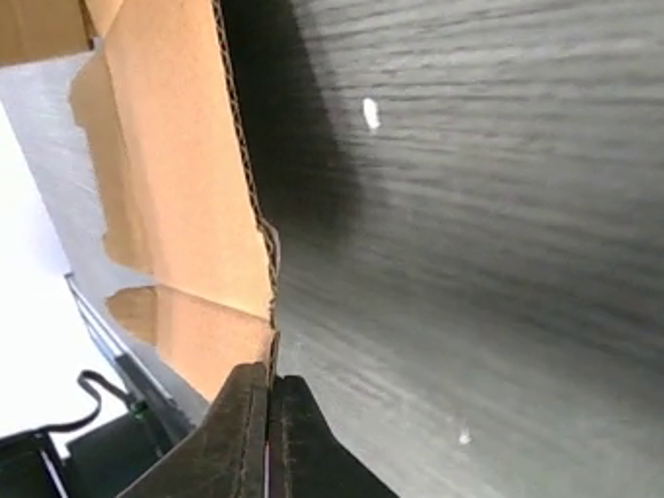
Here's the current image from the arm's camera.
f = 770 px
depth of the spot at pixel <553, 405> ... 11.5 cm.
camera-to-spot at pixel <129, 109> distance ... 21.9 cm.
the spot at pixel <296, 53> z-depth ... 14.1 cm.
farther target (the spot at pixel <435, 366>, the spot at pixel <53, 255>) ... The spot at pixel <53, 255>.
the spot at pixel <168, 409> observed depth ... 47.8 cm.
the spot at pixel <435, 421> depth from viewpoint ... 15.3 cm.
